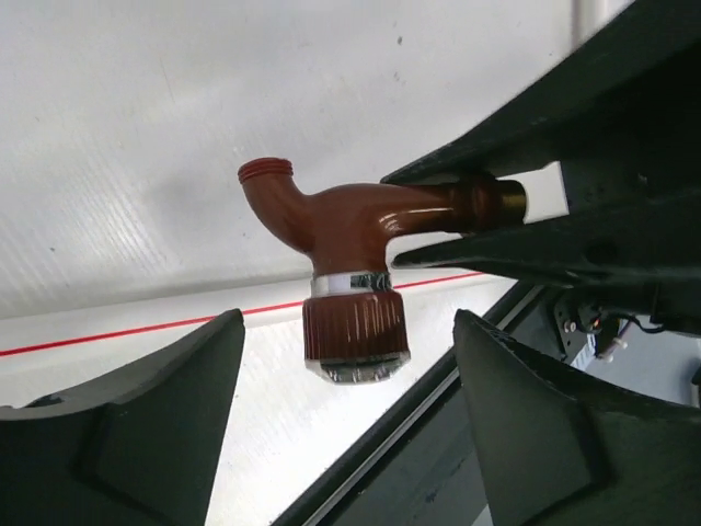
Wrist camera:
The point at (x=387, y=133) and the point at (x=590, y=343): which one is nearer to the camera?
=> the point at (x=387, y=133)
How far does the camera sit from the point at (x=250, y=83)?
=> approx. 267 millimetres
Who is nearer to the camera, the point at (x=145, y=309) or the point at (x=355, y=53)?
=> the point at (x=145, y=309)
